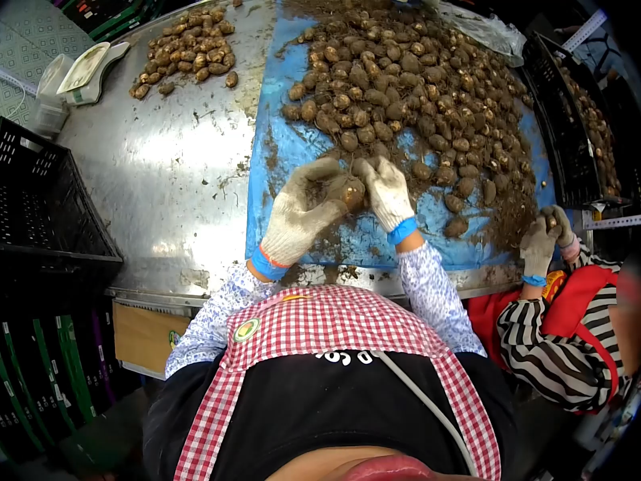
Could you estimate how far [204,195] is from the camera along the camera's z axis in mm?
528

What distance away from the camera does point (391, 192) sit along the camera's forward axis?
0.351 meters

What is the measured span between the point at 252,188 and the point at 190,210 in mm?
165

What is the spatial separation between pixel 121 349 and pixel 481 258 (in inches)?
52.17

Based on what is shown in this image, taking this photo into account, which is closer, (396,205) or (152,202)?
(396,205)

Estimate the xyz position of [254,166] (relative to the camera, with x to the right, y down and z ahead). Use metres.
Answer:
(-0.148, -0.167, 0.526)

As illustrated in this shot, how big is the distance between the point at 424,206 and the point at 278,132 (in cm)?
37.9

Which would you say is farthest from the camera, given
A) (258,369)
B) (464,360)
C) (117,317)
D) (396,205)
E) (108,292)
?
(117,317)

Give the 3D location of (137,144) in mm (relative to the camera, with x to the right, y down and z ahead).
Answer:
(-527, -282, 532)

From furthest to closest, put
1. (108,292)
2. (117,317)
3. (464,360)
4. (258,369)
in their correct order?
(117,317), (108,292), (464,360), (258,369)

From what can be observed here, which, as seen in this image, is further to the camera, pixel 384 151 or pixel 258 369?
pixel 384 151

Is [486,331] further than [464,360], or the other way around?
[486,331]

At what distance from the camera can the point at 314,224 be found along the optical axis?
28.8cm

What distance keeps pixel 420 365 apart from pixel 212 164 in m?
0.570

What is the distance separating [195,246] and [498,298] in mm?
809

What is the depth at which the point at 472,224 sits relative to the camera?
517 millimetres

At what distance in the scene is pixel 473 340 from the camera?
0.276 metres

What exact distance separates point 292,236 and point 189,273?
365 mm

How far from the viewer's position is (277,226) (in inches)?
11.42

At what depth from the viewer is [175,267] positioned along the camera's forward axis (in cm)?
51.6

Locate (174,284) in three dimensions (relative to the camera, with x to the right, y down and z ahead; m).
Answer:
(-0.349, 0.107, 0.515)

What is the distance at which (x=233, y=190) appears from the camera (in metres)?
0.528

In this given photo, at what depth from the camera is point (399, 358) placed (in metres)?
0.206
